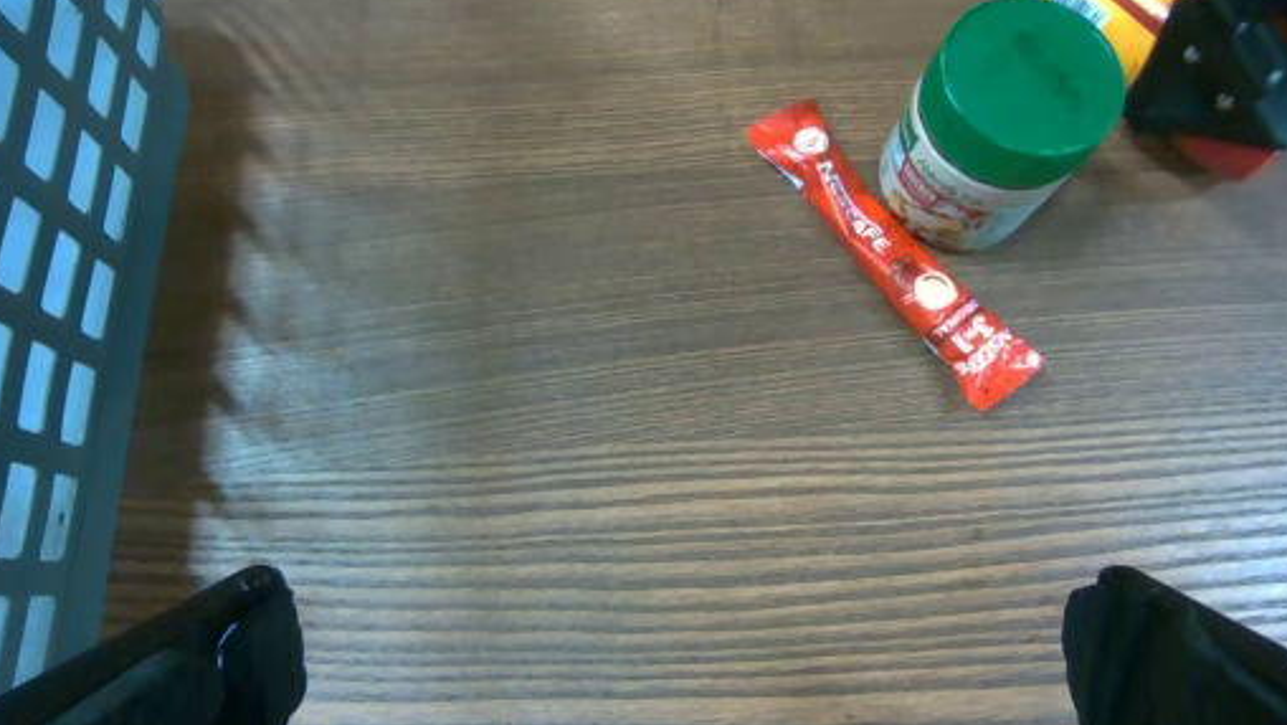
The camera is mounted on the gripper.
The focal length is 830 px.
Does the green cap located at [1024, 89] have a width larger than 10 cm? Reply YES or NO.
NO

